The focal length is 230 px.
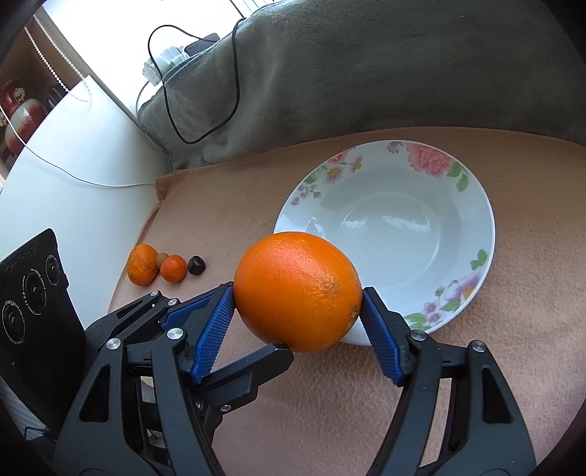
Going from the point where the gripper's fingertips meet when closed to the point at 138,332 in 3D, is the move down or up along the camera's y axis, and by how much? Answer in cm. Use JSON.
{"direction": "down", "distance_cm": 2.7}

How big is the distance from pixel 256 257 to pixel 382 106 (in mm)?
203

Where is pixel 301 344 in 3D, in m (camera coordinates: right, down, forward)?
(0.003, 0.050, 0.092)

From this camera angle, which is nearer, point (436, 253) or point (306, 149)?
point (436, 253)

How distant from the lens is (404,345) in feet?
0.22

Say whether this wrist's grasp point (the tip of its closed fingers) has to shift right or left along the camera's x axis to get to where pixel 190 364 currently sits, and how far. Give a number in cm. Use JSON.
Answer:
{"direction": "left", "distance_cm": 3.6}

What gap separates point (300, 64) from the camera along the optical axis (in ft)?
0.58

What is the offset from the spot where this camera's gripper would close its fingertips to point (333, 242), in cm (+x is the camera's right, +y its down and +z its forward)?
(3.3, -2.7, 6.7)

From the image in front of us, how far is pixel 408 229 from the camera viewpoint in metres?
0.17

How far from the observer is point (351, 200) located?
0.681 ft

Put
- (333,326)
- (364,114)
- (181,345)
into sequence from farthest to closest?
1. (364,114)
2. (333,326)
3. (181,345)

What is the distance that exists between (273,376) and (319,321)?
0.03 m

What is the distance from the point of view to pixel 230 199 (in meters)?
0.32

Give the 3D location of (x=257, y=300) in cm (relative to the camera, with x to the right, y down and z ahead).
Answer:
(-1.6, 3.1, 9.7)

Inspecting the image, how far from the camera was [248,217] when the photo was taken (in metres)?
0.28

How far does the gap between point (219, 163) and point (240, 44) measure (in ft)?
0.76

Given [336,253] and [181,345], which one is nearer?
[181,345]

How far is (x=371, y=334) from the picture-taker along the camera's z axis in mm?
92

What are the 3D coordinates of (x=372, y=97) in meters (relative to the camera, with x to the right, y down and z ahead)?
(0.080, -0.137, 0.191)

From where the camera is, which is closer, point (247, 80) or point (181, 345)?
point (181, 345)

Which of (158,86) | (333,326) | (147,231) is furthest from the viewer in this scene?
(147,231)

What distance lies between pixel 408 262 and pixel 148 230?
51.0 cm

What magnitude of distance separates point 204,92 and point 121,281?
428 mm

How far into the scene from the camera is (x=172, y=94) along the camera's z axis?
25.7cm

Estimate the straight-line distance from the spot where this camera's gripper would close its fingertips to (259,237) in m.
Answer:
0.13

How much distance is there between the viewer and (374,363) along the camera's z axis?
0.13 meters

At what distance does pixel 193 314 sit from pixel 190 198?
36.4 cm
